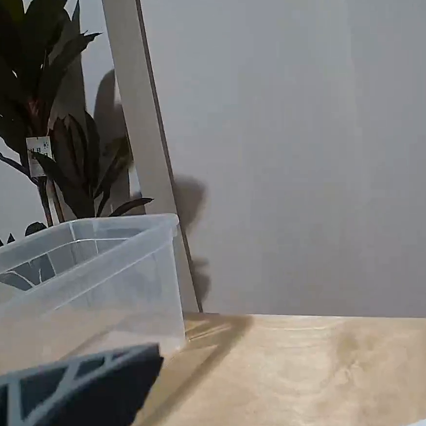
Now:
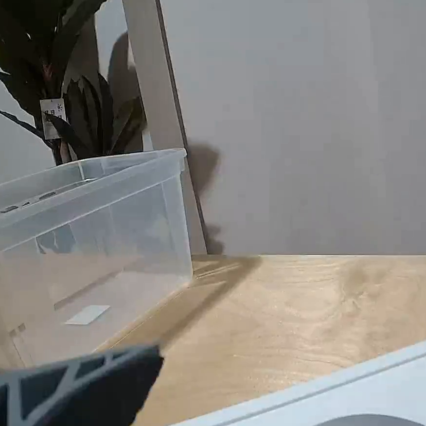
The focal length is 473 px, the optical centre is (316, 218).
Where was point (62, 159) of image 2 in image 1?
[47, 198]
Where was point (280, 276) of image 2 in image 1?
[272, 341]
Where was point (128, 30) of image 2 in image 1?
[114, 68]
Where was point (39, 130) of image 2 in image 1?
[24, 167]
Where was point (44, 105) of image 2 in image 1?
[30, 143]
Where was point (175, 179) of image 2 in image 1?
[167, 247]
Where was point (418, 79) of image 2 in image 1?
[402, 119]
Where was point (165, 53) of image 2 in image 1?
[151, 89]
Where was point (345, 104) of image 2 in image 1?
[331, 142]
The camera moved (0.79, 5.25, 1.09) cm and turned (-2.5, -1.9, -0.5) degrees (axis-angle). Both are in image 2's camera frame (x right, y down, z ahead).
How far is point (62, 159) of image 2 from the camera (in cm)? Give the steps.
In image 1: (47, 198)
Lens distortion: too large to triangulate
Depth by eye ≈ 154.6 cm
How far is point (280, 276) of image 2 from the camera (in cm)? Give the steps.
In image 1: (272, 341)
Lens distortion: small
With the camera's turn undone = (272, 341) rotated by (2.5, 1.9, 0.5) degrees = (287, 319)
Parallax in y = 319 - 276 = 43 px
Pixels from centre = 319 - 218 = 101 px
Depth = (focal length · move down - pixels from centre · move ahead) / parallax = (473 · 5.25 - 101 · 1.09) / 43 = (2483.25 - 110.09) / 43 = 2373.16 / 43 = 55.2 cm
